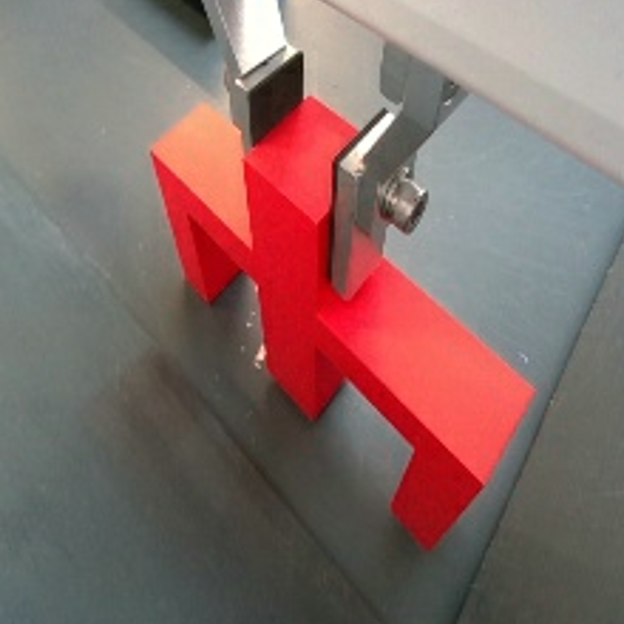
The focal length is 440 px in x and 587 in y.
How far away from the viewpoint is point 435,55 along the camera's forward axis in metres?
0.074

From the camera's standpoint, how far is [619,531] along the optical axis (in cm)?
16.2

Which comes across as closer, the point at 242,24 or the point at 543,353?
the point at 242,24

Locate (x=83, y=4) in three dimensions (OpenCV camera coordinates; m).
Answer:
(-0.174, -0.176, 0.328)

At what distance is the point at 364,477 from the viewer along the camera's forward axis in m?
0.203

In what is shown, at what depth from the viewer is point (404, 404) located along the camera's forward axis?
14.3 cm

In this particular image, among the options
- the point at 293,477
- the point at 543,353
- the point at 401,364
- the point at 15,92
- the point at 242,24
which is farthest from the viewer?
the point at 15,92

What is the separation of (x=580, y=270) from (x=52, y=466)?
27.8cm

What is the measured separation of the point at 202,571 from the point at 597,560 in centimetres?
14.2

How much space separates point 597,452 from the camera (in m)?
0.186

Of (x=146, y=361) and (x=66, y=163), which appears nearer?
(x=146, y=361)

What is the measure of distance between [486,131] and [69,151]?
0.880 ft

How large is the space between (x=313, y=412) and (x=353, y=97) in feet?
0.579

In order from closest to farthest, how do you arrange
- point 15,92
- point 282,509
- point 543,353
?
point 282,509
point 543,353
point 15,92

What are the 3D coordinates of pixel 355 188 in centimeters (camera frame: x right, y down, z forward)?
(1.2, -2.4, 11.9)

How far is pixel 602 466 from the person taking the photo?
180 millimetres

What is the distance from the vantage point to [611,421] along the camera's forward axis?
0.626ft

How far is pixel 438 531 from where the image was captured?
0.176 m

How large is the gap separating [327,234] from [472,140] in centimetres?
19.7

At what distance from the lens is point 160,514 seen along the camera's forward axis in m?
0.167

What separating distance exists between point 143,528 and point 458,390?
12.1 centimetres

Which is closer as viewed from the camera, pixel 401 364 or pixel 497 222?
pixel 401 364

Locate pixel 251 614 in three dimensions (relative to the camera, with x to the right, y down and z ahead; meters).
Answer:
(-0.023, 0.084, 0.160)
